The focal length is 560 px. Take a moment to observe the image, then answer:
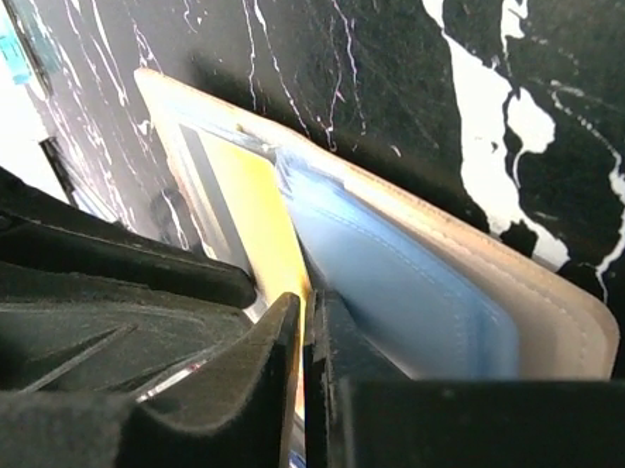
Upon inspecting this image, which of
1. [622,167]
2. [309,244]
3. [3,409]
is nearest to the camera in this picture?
[3,409]

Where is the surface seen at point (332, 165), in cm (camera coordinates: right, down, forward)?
(0.4, -1.4, 11.8)

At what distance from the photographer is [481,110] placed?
79 millimetres

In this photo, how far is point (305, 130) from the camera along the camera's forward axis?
0.126 metres

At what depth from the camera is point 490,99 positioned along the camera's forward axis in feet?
0.253

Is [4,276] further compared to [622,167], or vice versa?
[4,276]

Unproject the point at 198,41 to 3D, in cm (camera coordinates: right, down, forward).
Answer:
(-3.1, -5.2, 15.2)

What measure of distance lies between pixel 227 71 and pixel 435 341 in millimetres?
86

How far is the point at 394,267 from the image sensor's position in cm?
12.0

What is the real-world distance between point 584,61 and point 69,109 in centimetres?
38.7

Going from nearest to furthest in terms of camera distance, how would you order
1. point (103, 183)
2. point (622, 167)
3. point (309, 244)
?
point (622, 167)
point (309, 244)
point (103, 183)

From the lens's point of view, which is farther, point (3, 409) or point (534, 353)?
point (534, 353)

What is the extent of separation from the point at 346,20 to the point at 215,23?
0.178ft

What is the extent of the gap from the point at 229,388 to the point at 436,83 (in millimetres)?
55

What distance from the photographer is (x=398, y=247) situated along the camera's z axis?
114mm

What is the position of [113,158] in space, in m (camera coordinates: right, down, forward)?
(-0.121, -0.046, 0.342)

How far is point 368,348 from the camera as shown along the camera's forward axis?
9.9 centimetres

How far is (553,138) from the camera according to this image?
7.1cm

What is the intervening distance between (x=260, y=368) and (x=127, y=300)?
0.273ft

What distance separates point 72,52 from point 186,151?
15.0 cm

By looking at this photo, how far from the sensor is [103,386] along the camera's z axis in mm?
178

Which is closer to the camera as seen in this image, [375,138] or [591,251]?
[591,251]

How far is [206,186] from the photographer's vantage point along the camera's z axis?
0.189 m
